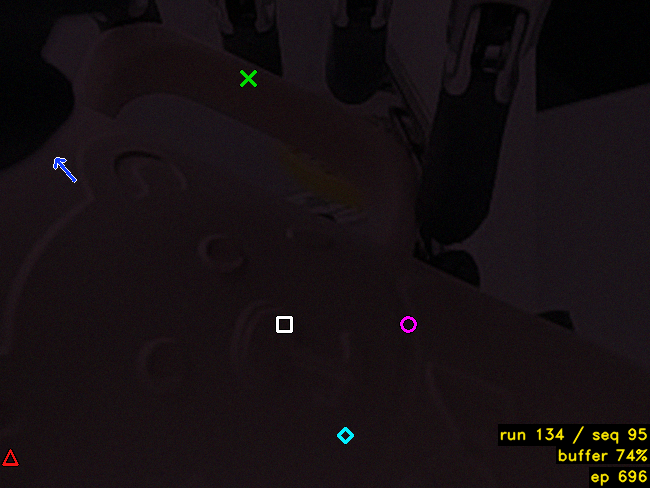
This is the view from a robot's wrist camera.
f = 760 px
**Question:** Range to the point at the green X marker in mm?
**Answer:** 150 mm

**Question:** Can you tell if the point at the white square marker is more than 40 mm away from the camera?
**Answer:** yes

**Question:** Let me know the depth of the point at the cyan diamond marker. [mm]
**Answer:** 94 mm

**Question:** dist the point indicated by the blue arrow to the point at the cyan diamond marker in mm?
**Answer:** 52 mm

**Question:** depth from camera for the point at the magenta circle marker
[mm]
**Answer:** 104 mm

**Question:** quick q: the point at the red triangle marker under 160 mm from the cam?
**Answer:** yes

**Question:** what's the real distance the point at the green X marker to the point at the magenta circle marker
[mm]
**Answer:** 69 mm

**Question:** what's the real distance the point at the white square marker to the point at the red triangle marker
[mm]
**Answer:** 35 mm

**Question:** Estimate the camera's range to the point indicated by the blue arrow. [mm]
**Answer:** 99 mm

